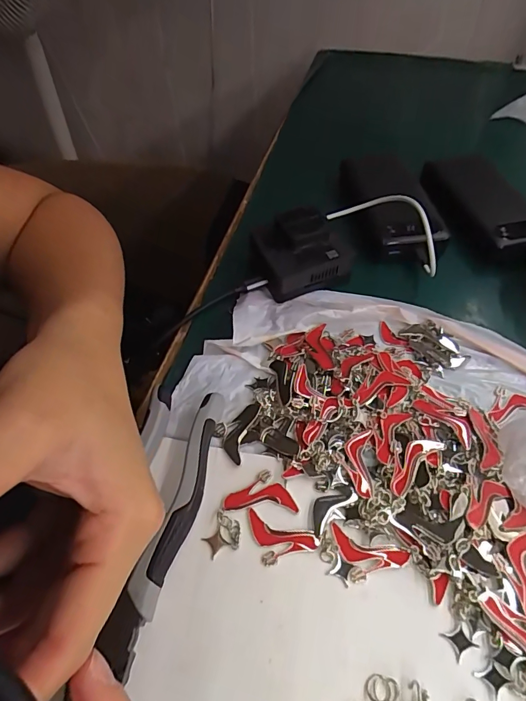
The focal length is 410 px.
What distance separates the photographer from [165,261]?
956mm

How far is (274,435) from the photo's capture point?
0.953 feet

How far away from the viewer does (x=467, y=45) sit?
65.3 cm

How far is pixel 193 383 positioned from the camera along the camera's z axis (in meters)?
0.316

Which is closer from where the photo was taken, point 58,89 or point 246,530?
point 246,530

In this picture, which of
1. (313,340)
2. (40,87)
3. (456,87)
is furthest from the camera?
(40,87)

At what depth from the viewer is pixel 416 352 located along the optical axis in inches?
13.11

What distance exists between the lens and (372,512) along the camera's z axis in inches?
10.05

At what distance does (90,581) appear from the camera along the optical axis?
0.128m

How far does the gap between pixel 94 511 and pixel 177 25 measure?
3.592 ft

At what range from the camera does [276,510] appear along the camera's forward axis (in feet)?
0.860

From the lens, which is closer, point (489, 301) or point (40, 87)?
point (489, 301)

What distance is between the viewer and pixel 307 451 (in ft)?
0.913

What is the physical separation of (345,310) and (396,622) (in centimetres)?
21.6

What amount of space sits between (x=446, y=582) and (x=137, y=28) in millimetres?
1218

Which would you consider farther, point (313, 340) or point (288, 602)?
point (313, 340)

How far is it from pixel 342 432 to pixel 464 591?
0.112 metres

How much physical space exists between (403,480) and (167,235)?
79.4cm

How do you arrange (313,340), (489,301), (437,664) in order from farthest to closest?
(489,301), (313,340), (437,664)

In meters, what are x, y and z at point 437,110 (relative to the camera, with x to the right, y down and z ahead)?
(0.354, -0.488, 0.837)

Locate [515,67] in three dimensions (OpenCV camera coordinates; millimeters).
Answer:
(413, -463, 674)

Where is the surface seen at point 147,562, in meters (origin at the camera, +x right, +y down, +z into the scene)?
(-0.064, 0.117, 0.229)

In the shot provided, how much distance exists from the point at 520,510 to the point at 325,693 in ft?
0.501
